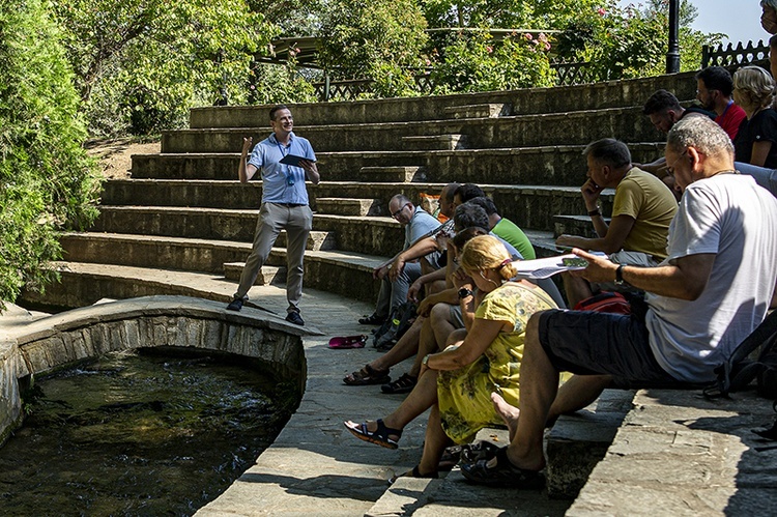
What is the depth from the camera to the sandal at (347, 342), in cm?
801.6
